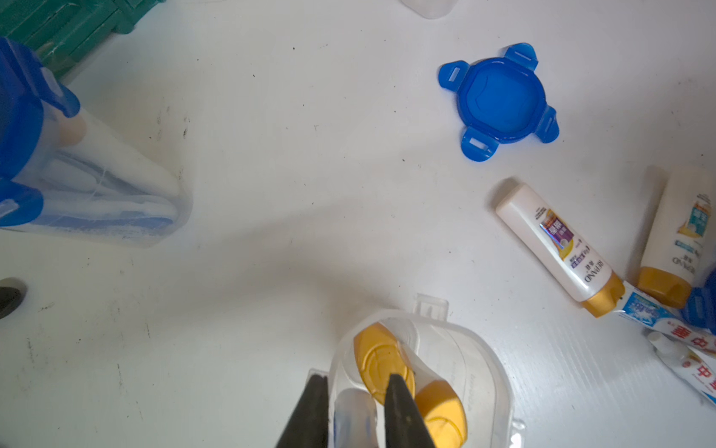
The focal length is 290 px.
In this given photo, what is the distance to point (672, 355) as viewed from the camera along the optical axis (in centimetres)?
24.0

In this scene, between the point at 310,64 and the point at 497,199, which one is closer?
the point at 497,199

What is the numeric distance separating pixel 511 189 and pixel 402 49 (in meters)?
0.174

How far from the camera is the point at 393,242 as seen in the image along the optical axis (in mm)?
260

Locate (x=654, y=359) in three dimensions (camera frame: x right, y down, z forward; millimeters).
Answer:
(259, 111, 248)

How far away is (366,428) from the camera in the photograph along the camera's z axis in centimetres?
7.8

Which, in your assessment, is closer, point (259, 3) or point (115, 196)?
point (115, 196)

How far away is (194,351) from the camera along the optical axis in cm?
23.9

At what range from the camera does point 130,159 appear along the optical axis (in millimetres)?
202

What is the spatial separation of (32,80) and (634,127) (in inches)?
17.88

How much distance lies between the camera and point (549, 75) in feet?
0.974

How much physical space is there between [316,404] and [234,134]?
0.260 metres

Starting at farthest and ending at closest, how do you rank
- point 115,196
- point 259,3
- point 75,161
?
point 259,3
point 115,196
point 75,161

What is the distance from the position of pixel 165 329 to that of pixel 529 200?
1.083ft

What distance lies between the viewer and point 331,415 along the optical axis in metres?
0.098

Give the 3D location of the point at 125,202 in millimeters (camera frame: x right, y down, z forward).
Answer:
(-163, -14, 198)

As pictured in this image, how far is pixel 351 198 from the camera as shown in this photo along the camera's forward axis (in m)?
0.267

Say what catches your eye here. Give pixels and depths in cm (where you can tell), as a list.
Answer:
- bluish toothbrush (354, 429): 7.6 cm
- open clear jar (484, 371)
